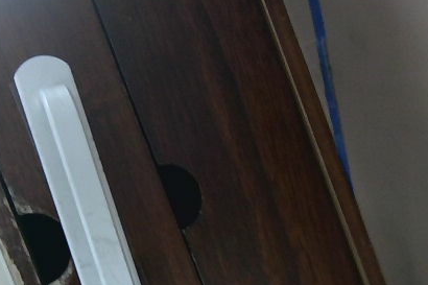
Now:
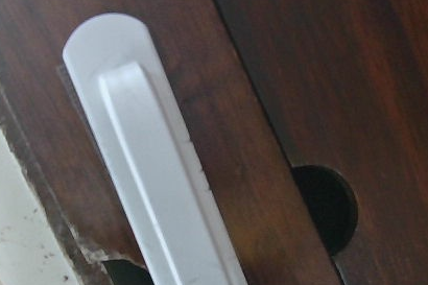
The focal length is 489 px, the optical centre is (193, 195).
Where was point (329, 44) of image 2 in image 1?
[187, 85]
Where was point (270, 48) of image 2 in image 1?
[148, 83]
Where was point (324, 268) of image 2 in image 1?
[176, 237]
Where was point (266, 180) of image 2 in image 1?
[139, 171]
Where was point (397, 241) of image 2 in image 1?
[227, 222]
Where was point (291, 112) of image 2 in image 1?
[159, 127]
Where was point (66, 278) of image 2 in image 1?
out of view
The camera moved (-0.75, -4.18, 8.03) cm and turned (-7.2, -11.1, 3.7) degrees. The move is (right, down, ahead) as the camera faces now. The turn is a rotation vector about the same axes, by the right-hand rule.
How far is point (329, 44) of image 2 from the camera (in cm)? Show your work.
Same point in image 1: (187, 85)
Lens distortion: small
With the camera's turn undone = (187, 85) rotated by (7.2, 11.1, -3.7) degrees = (275, 13)
Disparity in x = 275 − 329 = -54 px
Pixels from centre = 275 − 193 = 82 px
Depth = (focal length × move right − pixels from centre × move ahead) ÷ disparity = (489 × (-0.75) − 82 × 8.03) ÷ (-54) = (-366.75 − 658.46) ÷ (-54) = -1025.21 ÷ (-54) = 19.0 cm
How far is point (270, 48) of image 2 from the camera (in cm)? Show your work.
Same point in image 1: (148, 83)
Lens distortion: small
With the camera's turn undone = (148, 83) rotated by (7.2, 11.1, -3.7) degrees = (234, 16)
Disparity in x = 234 − 270 = -36 px
Pixels from centre = 234 − 193 = 41 px
Depth = (focal length × move right − pixels from centre × move ahead) ÷ disparity = (489 × (-0.75) − 41 × 8.03) ÷ (-36) = (-366.75 − 329.23) ÷ (-36) = -695.98 ÷ (-36) = 19.3 cm
